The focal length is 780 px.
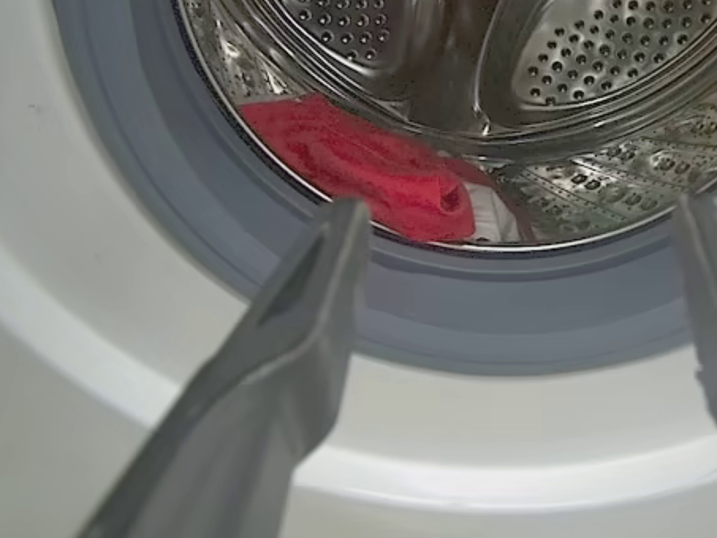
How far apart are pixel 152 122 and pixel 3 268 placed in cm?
10.7

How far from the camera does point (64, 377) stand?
40.7 cm

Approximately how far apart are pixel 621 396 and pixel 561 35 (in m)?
0.387

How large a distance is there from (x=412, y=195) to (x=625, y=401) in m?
0.159

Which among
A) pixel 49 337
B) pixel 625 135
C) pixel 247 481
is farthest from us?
pixel 625 135

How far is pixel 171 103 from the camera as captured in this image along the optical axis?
355 millimetres

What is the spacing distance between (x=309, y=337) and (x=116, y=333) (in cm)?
34.0

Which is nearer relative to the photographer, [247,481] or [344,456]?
[247,481]

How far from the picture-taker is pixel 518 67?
2.278ft

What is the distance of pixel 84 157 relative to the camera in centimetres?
35.2

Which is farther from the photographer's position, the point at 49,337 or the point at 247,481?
the point at 49,337

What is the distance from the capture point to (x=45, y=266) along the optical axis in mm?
394

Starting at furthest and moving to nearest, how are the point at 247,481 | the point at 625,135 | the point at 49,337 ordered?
the point at 625,135 → the point at 49,337 → the point at 247,481

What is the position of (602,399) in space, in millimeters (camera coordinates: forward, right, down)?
(401, 125, 69)

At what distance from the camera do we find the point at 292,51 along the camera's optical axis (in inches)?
28.49

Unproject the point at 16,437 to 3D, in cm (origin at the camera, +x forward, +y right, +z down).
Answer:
(44.2, -16.5, 8.1)

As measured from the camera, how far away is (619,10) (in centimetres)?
64.3

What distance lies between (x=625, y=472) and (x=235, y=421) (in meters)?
0.380

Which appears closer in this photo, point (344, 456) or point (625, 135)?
point (344, 456)

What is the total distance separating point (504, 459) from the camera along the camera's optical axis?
1.424ft

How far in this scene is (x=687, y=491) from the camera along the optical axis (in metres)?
0.404

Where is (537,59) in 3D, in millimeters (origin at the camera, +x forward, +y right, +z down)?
(686, 159, -190)

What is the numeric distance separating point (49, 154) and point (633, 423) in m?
0.306
